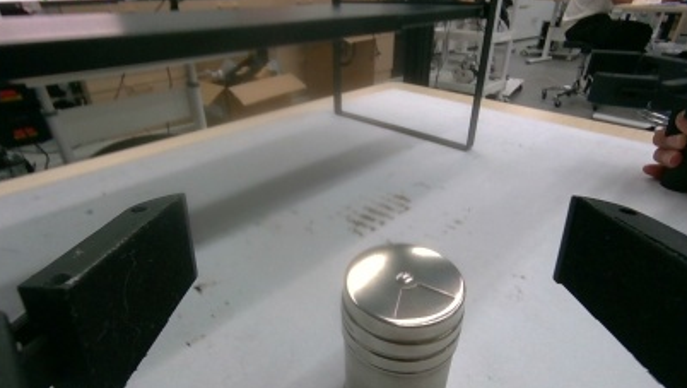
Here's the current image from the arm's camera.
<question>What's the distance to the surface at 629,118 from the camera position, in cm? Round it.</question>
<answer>The camera is separated from the surface at 629,118 by 251 cm.</answer>
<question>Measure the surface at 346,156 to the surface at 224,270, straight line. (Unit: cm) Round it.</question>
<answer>The segment joining the surface at 346,156 and the surface at 224,270 has a length of 20 cm.</answer>
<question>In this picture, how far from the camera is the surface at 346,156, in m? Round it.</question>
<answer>The surface at 346,156 lies at roughly 0.41 m from the camera.</answer>
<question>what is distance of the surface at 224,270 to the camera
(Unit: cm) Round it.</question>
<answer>From where the picture was taken, the surface at 224,270 is about 24 cm away.</answer>
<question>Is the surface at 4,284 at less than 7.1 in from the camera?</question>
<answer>No.</answer>
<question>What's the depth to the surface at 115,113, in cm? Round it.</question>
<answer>The camera is separated from the surface at 115,113 by 153 cm.</answer>
